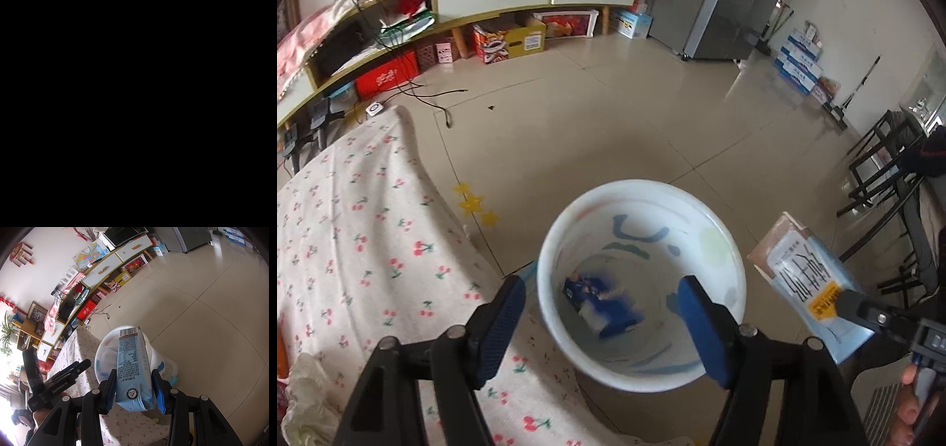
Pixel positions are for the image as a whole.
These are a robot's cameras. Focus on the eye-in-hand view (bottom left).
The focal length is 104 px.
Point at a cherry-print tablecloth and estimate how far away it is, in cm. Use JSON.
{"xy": [74, 348], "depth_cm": 40.8}
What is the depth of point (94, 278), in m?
0.880
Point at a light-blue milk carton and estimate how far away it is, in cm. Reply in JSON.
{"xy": [133, 370], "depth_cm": 10.9}
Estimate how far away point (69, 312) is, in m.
1.046
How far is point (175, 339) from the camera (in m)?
0.516
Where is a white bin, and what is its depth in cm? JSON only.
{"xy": [104, 348], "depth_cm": 32.5}
